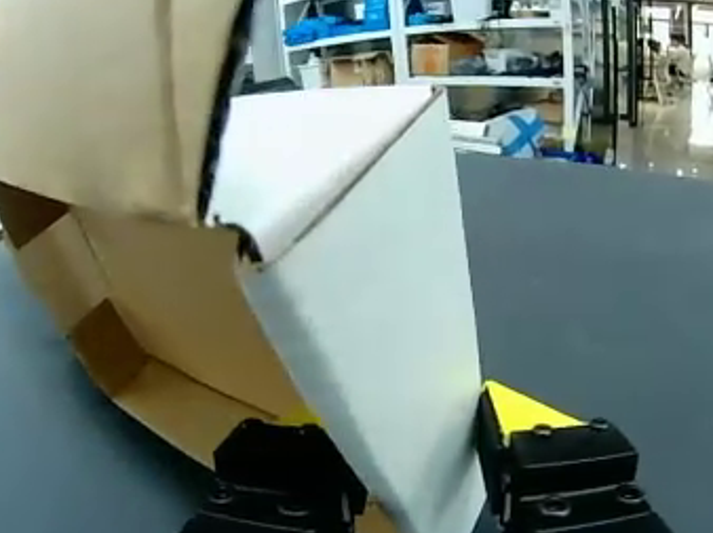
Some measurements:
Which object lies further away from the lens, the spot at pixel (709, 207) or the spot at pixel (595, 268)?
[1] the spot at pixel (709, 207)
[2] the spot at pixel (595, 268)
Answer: [1] the spot at pixel (709, 207)
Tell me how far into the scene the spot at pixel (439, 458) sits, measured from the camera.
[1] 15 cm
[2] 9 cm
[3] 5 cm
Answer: [2] 9 cm
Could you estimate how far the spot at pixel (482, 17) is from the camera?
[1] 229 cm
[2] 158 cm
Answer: [1] 229 cm
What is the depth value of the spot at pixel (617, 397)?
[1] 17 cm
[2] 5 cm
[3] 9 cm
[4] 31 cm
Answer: [1] 17 cm
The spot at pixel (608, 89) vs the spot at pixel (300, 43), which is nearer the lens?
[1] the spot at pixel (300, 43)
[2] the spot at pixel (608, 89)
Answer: [2] the spot at pixel (608, 89)
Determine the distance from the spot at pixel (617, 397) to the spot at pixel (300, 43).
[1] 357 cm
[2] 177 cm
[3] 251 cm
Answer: [1] 357 cm
